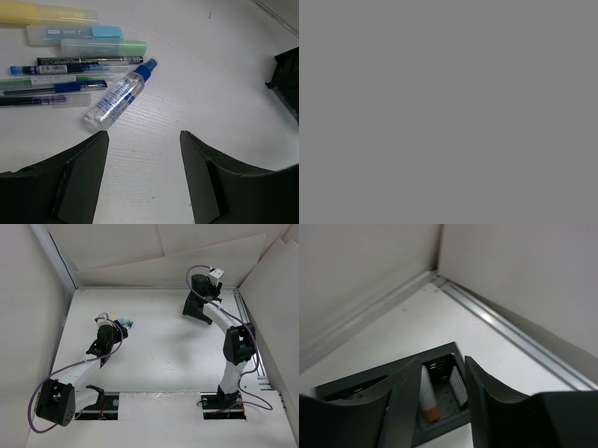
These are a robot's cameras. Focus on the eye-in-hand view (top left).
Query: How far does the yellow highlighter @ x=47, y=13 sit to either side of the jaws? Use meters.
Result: 0.117 left
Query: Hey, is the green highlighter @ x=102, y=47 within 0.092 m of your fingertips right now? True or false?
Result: false
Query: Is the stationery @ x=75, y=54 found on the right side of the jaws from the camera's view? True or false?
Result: false
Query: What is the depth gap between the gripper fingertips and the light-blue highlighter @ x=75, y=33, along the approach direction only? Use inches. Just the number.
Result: 5.6
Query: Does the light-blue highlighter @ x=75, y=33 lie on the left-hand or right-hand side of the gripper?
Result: left
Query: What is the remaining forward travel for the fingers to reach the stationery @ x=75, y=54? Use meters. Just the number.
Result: 0.124
